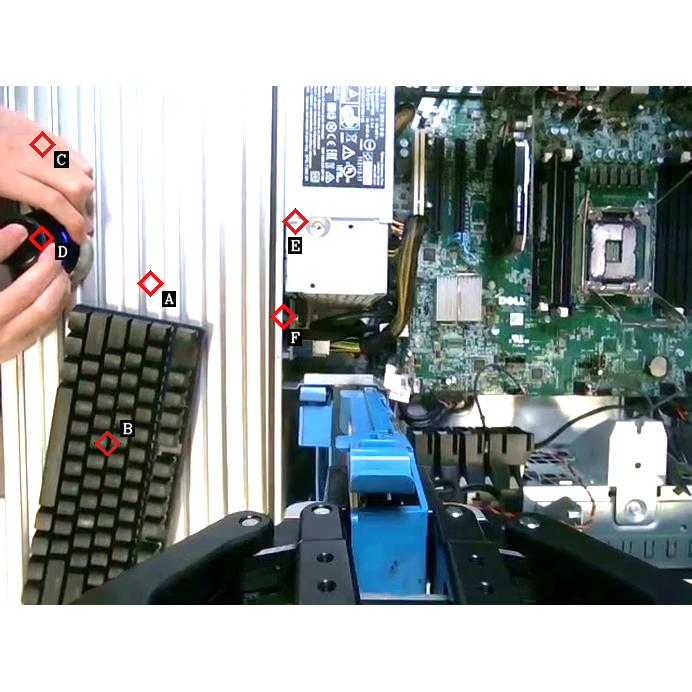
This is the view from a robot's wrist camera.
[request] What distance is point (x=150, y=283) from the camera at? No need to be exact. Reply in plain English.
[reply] The estimated depth of point (x=150, y=283) from the camera is 43 centimeters.
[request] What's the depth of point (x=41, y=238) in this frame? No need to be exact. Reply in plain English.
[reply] The scene depth at point (x=41, y=238) is 38 centimeters.
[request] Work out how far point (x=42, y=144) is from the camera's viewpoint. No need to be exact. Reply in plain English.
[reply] Measured from the camera, point (x=42, y=144) is 37 centimeters away.
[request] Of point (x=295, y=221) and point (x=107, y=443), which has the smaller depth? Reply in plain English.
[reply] Between point (x=295, y=221) and point (x=107, y=443), the one more in the foreground is point (x=295, y=221).
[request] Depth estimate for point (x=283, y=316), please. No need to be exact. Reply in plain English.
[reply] The range from the camera to point (x=283, y=316) is 29 centimeters.
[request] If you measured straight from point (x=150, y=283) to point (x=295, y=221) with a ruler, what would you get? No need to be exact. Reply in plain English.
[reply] The segment joining point (x=150, y=283) and point (x=295, y=221) has a length of 24 centimeters.
